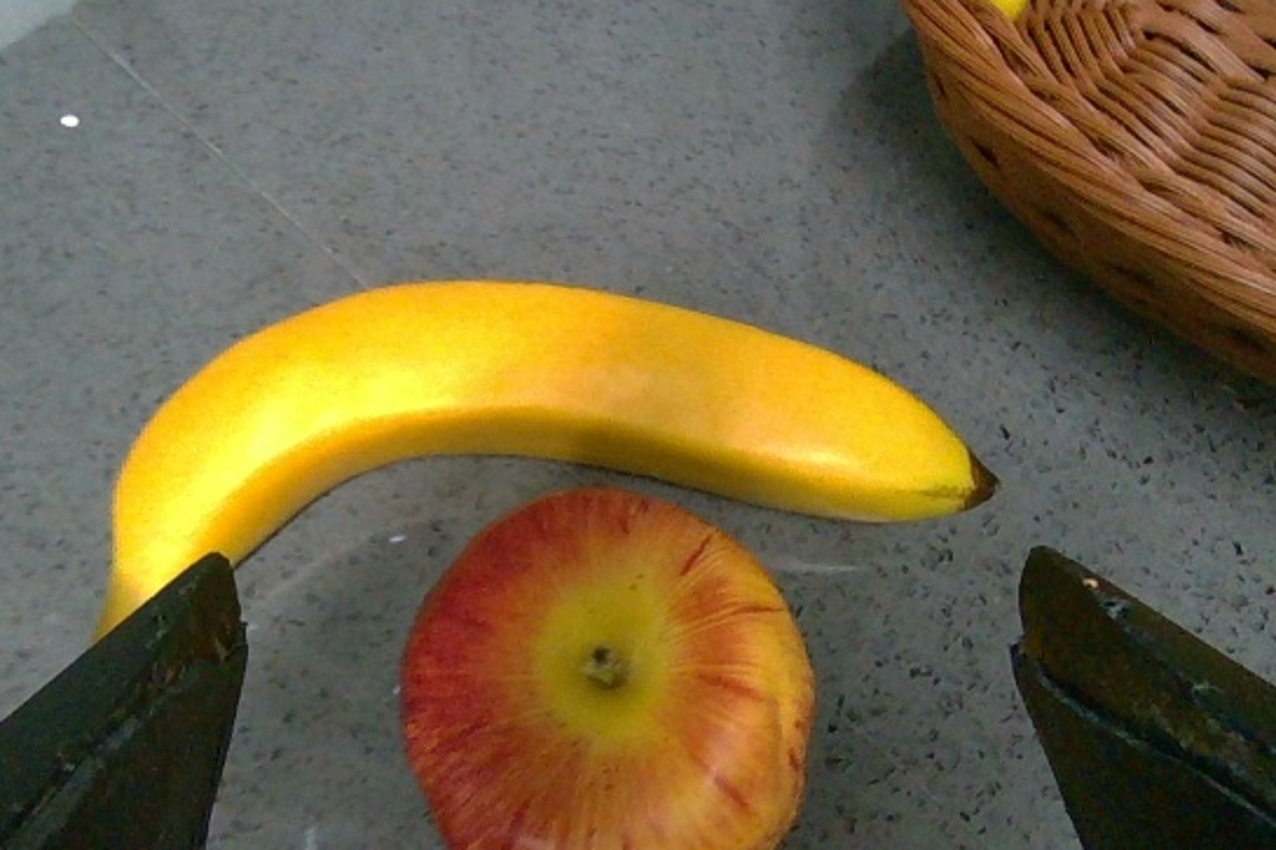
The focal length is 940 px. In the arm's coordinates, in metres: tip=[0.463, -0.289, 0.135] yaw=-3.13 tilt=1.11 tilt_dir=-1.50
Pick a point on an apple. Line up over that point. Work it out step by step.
Apple: pixel (609, 698)
Going straight down, the gripper lands at: (615, 679)
Gap right in the image: about -0.001 m
Gap up in the image: about -0.003 m
Image right, in the arm's axes = (cos(yaw), sin(yaw)) = (cos(-3.13), sin(-3.13)) = (-1.000, -0.012)
Image up, in the arm's axes = (-sin(yaw), cos(yaw)) = (0.012, -1.000)
Move = gap right * image right + gap up * image up = -0.001 * (-1.000, -0.012) + (-0.003) * (0.012, -1.000) = (0.001, 0.003) m
New position = tip + move = (0.463, -0.289) + (0.001, 0.003) = (0.464, -0.286) m
Distance to move = sqrt(0.001^2 + 0.003^2) = 0.003 m
Lined up already (within 0.02 m)? 0.003 < 0.02, so yes
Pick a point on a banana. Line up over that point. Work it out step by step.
Banana: pixel (530, 392)
Going straight down, the gripper lands at: (615, 679)
Gap right in the image: about -0.016 m
Gap up in the image: about 0.068 m
Image right, in the arm's axes = (cos(yaw), sin(yaw)) = (cos(-3.13), sin(-3.13)) = (-1.000, -0.012)
Image up, in the arm's axes = (-sin(yaw), cos(yaw)) = (0.012, -1.000)
Move = gap right * image right + gap up * image up = -0.016 * (-1.000, -0.012) + 0.068 * (0.012, -1.000) = (0.017, -0.068) m
New position = tip + move = (0.463, -0.289) + (0.017, -0.068) = (0.480, -0.357) m
Distance to move = sqrt(0.017^2 + (-0.068)^2) = 0.070 m
Lined up already (within 0.02 m)? 0.070 >= 0.02, so no
